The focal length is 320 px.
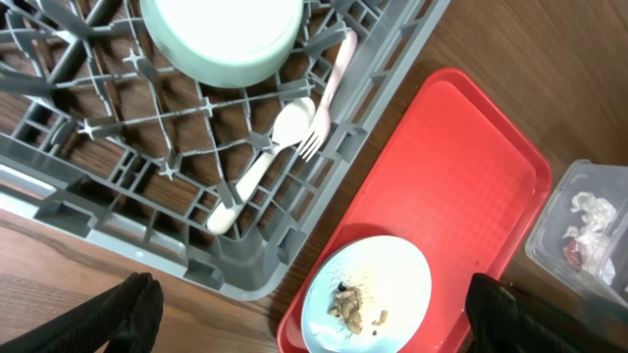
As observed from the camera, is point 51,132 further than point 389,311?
No

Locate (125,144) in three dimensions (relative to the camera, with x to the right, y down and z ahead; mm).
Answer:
(-164, -28, 273)

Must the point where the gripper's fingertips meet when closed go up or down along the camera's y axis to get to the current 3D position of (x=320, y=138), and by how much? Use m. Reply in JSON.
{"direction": "up", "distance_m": 0.068}

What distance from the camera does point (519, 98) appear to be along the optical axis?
1.468ft

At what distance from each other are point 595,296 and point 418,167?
1.554ft

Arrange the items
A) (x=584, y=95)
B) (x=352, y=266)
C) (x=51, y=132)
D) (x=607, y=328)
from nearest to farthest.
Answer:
1. (x=51, y=132)
2. (x=352, y=266)
3. (x=584, y=95)
4. (x=607, y=328)

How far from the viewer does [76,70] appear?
0.26m

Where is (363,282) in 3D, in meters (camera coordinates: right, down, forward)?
(0.061, 0.132, 0.396)

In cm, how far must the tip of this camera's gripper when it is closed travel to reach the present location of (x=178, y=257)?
17.7

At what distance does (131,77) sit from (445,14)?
1.150 ft

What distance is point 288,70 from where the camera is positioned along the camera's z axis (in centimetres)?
31.9

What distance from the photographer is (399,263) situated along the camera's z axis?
1.359ft

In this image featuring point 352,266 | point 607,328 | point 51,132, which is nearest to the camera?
point 51,132

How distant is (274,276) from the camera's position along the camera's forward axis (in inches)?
9.88

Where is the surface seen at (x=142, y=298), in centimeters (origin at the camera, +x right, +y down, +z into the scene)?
(-4.7, 3.3, 8.6)

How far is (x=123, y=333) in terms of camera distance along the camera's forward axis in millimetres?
80

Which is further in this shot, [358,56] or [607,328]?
[607,328]

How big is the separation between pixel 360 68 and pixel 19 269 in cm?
35.7

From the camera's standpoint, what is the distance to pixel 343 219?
1.238ft

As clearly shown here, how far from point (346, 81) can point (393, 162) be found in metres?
0.12

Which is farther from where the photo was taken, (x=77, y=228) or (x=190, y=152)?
(x=190, y=152)

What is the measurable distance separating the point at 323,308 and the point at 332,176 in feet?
0.68

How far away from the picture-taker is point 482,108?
16.40 inches

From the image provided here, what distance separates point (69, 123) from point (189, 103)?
0.314 feet

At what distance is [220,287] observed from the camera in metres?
0.24

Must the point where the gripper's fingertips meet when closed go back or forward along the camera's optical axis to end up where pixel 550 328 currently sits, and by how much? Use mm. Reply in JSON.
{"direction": "back", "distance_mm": 33}

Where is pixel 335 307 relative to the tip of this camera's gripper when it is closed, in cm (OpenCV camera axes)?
(2.6, 12.6, 29.5)
